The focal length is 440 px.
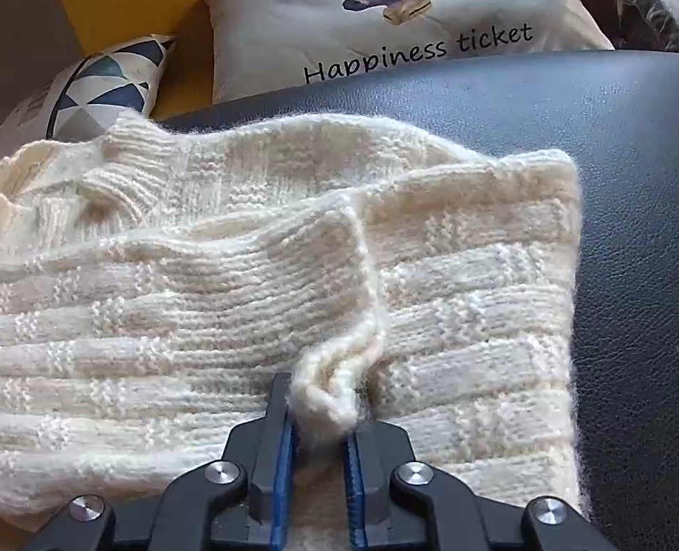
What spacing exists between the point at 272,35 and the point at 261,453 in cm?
50.4

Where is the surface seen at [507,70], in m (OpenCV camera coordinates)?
(0.094, -0.113, 0.215)

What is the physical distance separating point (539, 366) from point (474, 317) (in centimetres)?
2.3

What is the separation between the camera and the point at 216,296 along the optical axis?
134 mm

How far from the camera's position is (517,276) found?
12.1 centimetres

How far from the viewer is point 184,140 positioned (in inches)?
7.63

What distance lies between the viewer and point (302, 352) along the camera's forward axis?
122 mm

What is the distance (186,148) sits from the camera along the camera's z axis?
0.625 ft

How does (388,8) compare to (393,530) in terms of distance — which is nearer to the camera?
(393,530)

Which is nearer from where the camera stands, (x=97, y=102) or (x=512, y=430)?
(x=512, y=430)

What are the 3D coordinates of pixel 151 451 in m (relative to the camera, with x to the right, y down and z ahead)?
(-0.051, 0.049, 0.107)

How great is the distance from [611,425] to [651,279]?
0.059 m

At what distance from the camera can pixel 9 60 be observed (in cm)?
60.7

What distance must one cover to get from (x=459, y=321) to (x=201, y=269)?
3.19 inches

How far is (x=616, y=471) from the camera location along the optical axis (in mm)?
105

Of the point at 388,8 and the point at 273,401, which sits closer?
the point at 273,401

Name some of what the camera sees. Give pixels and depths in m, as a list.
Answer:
- sweater (202,299): 0.134 m

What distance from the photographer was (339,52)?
0.457m
